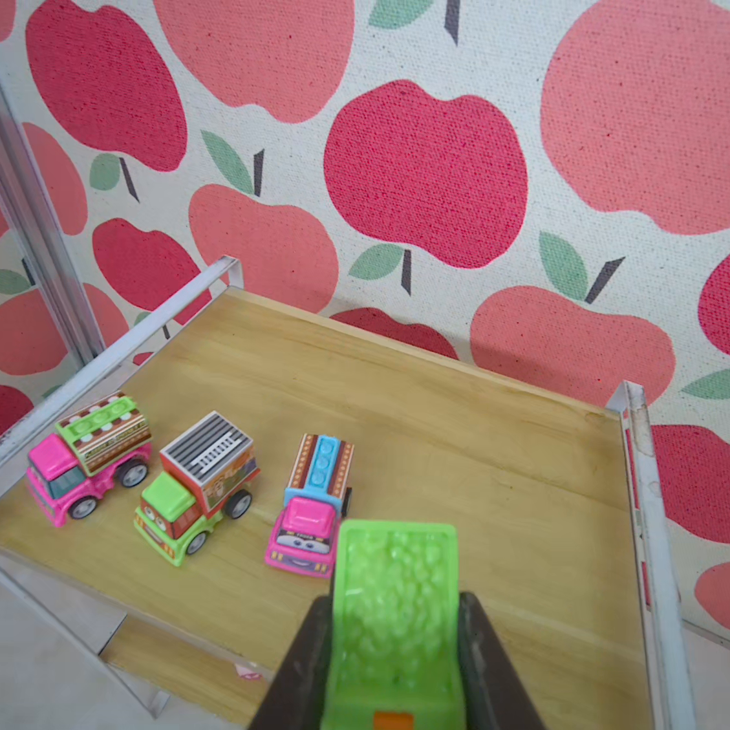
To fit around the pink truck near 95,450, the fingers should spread 1.4 in.
